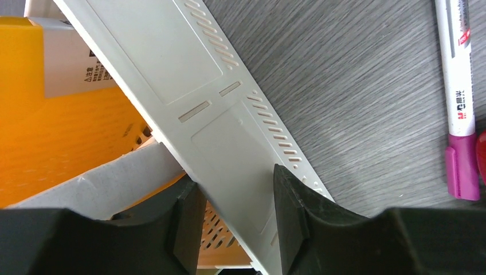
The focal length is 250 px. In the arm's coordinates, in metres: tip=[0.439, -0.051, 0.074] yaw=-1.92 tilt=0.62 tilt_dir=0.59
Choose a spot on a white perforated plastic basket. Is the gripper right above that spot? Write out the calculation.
White perforated plastic basket: pixel (189, 63)
Going straight down, the gripper lands at: (273, 132)
Gap right in the image ≈ -0.029 m
Gap up in the image ≈ 0.060 m
Image right, in the arm's axes = (cos(yaw), sin(yaw)) = (cos(-1.92), sin(-1.92)) = (-0.342, -0.940)
Image up, in the arm's axes = (-sin(yaw), cos(yaw)) = (0.940, -0.342)
Move = gap right × image right + gap up × image up = -0.029 × (-0.342, -0.940) + 0.060 × (0.940, -0.342) = (0.066, 0.007) m
Target = tip + move = (0.439, -0.051) + (0.066, 0.007) = (0.505, -0.044) m
Length of the move = √(0.066² + 0.007²) = 0.066 m
Lined up (within 0.02 m)? 0.066 ≥ 0.02, so no
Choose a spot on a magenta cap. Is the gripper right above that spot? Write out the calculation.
Magenta cap: pixel (463, 167)
Going straight down, the gripper lands at: (273, 132)
Gap right in the image ≈ 0.111 m
Gap up in the image ≈ 0.014 m, ignoring height (the point only appears below the landing spot because of the viewpoint)
Image right, in the arm's axes = (cos(yaw), sin(yaw)) = (cos(-1.92), sin(-1.92)) = (-0.342, -0.940)
Image up, in the arm's axes = (-sin(yaw), cos(yaw)) = (0.940, -0.342)
Move = gap right × image right + gap up × image up = 0.111 × (-0.342, -0.940) + 0.014 × (0.940, -0.342) = (-0.025, -0.109) m
Target = tip + move = (0.439, -0.051) + (-0.025, -0.109) = (0.414, -0.160) m
Length of the move = √((-0.025)² + (-0.109)²) = 0.112 m
Lined up (within 0.02 m)? 0.112 ≥ 0.02, so no
